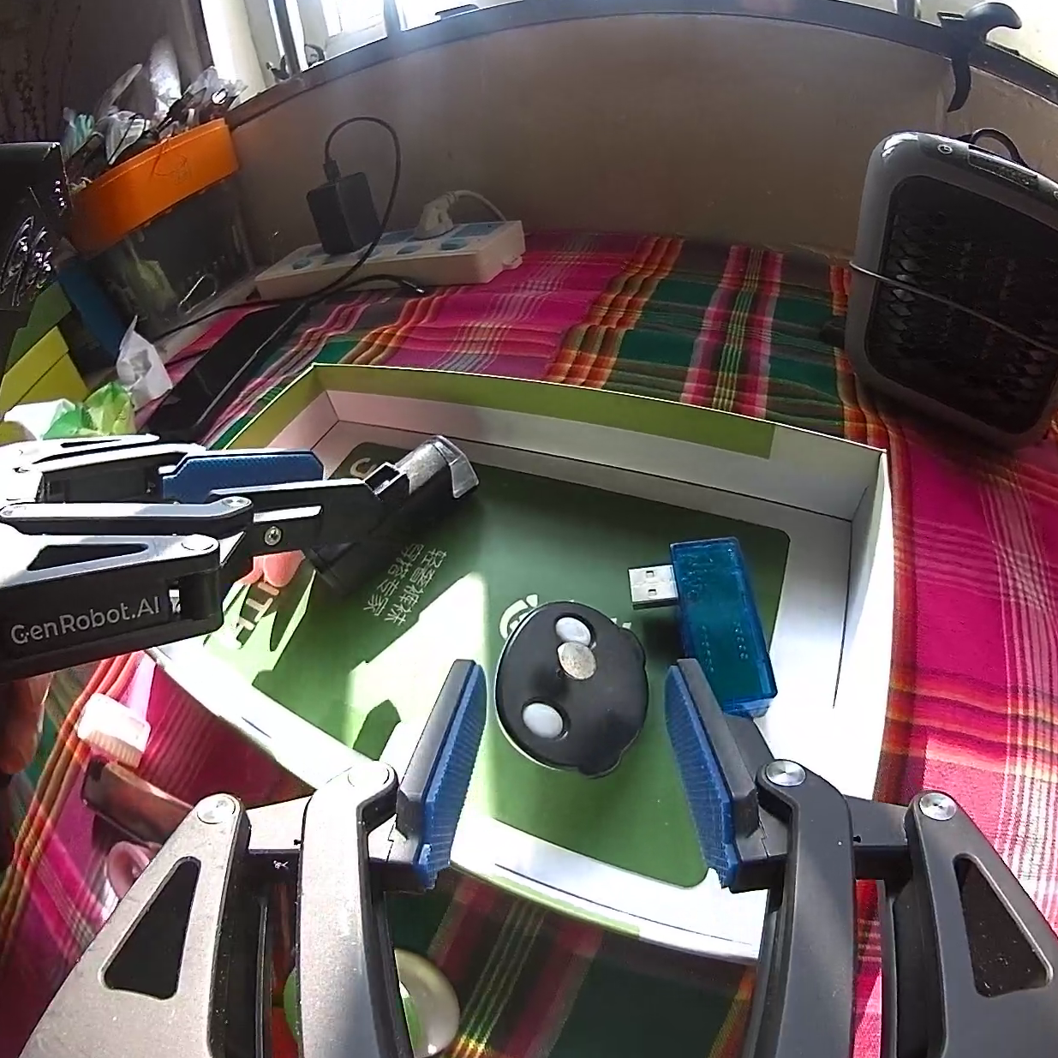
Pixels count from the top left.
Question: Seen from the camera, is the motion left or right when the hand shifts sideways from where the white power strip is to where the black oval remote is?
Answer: right

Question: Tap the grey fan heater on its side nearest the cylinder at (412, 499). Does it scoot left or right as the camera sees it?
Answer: right

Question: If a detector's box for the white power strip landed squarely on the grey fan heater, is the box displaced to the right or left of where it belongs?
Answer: right

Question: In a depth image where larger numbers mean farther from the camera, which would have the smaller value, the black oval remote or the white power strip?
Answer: the black oval remote

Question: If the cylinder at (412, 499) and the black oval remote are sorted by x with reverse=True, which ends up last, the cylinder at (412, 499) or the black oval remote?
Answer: the cylinder

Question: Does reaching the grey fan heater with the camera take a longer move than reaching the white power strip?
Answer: no

